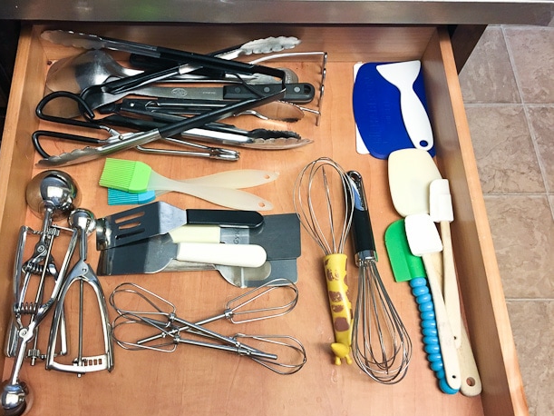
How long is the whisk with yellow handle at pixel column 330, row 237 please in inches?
8.7in

